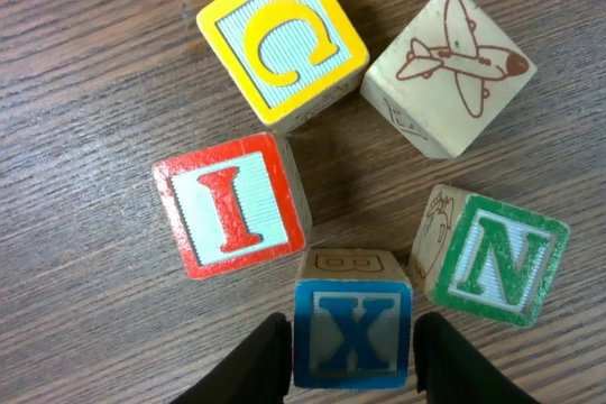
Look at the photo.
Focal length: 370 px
Input: Turn the image upside down: which of the blue-edged cube at (354, 291) or the red-edged cube at (229, 184) would now appear higher?
Output: the blue-edged cube
Input: Name the side of the green-lettered cube at (488, 246) where the blue-edged cube at (354, 291) isn't, left or right.
Output: right
Input: The green-lettered cube at (488, 246) should sit in the middle of the final image. Adding canvas is not allowed, only trimming: which side, left or right?
Output: left
Input: To correct an aim that landed on the red-edged cube at (229, 184) when the blue-edged cube at (354, 291) was the target, which way in the image should it move, left or right?
Output: right
